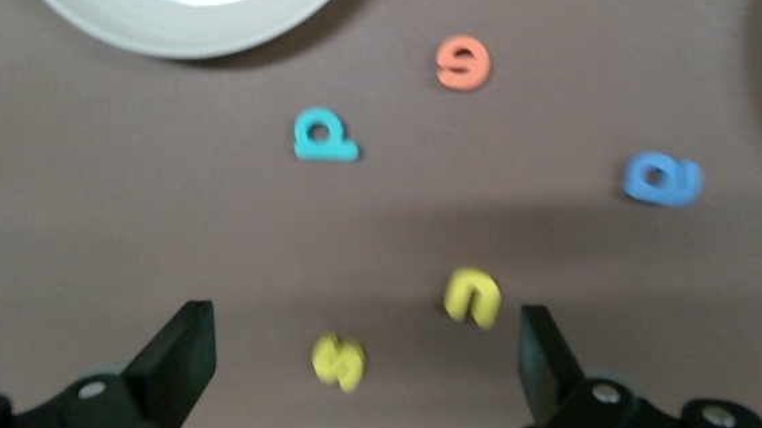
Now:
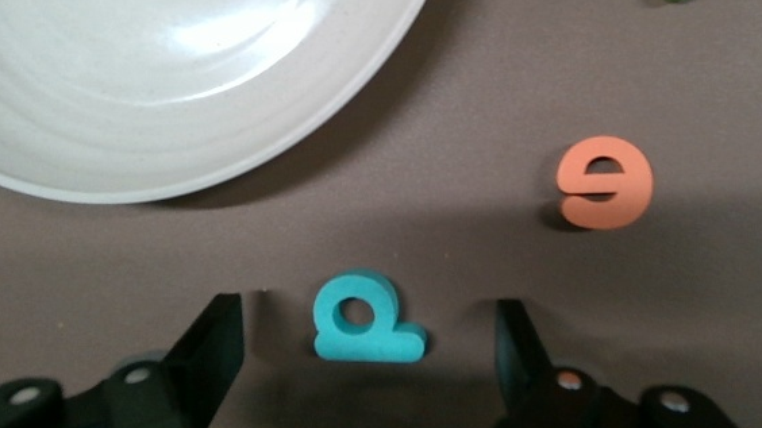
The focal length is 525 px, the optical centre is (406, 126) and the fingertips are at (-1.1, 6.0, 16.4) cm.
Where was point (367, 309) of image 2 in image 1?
[325, 130]
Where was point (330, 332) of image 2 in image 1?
[304, 143]
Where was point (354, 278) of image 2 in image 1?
[318, 109]
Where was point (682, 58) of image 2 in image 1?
out of view
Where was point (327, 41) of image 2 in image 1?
out of view
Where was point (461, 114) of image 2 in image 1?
[386, 21]
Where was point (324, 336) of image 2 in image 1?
[300, 145]
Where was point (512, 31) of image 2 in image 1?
out of view
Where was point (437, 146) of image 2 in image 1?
[371, 39]
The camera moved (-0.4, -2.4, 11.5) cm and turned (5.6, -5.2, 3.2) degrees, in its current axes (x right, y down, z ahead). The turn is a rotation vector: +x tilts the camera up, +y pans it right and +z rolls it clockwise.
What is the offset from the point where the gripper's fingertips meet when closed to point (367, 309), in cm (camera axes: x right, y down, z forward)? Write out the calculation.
In image 1: (325, 130)
Lens distortion: small
Without the rotation = (325, 130) rotated by (-5.6, 5.2, -3.2) degrees = (375, 184)
Parallax in y = 184 − 309 = -125 px
Pixels from centre = 184 − 126 = 58 px
Depth = (focal length × move down − pixels from centre × move ahead) ÷ parallax = (525 × (-2.4) − 58 × 11.5) ÷ (-125) = (-1260 − 667) ÷ (-125) = -1927 ÷ (-125) = 15.4 cm
Right of the camera = (x − centre x) × depth ÷ focal length = (367 − 406) × 15.4 ÷ 525 = -1.1 cm
Down from the camera = (y − centre y) × depth ÷ focal length = (309 − 126) × 15.4 ÷ 525 = 5.4 cm
Offset = (right, down, depth) − fingertips = (-1.1, 5.4, 15.4) − (-1.1, 6.0, 16.4) = (0.0, -0.6, -1.0) cm
Between the fingers? yes
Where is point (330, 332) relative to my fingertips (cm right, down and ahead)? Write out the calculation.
In image 1: (304, 143)
Lens distortion: small
Without the rotation = (304, 143) rotated by (-5.6, 5.2, -3.2) degrees = (355, 198)
Parallax in y = 198 − 332 = -134 px
Pixels from centre = 198 − 126 = 72 px
Depth = (focal length × move down − pixels from centre × move ahead) ÷ parallax = (525 × (-2.4) − 72 × 11.5) ÷ (-134) = (-1260 − 828) ÷ (-134) = -2088 ÷ (-134) = 15.6 cm
Right of the camera = (x − centre x) × depth ÷ focal length = (330 − 406) × 15.6 ÷ 525 = -2.3 cm
Down from the camera = (y − centre y) × depth ÷ focal length = (332 − 126) × 15.6 ÷ 525 = 6.1 cm
Offset = (right, down, depth) − fingertips = (-2.3, 6.1, 15.6) − (-1.1, 6.0, 16.4) = (-1.2, 0.1, -0.8) cm
Between the fingers? yes
